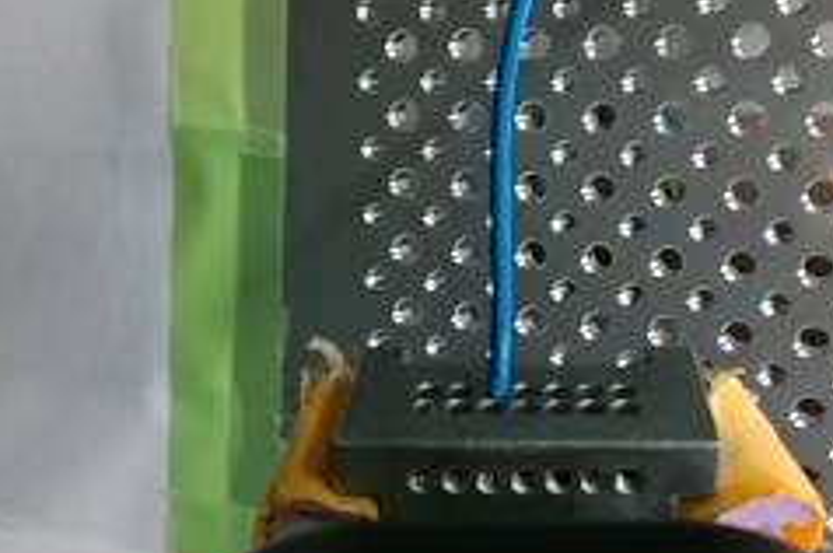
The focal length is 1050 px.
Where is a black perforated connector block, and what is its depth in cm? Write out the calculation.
Pixel: (593, 449)
Opposite edges: (337, 434), (715, 434)
Size in the image = 715 - 337 = 378 px
Real size ~ 3.9 cm
Depth = focal length * real size / size in the image = 1050 * 3.9 / 378 = 10.8 cm
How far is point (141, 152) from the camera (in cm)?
34.6
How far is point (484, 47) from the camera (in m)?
0.300
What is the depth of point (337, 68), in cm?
31.6
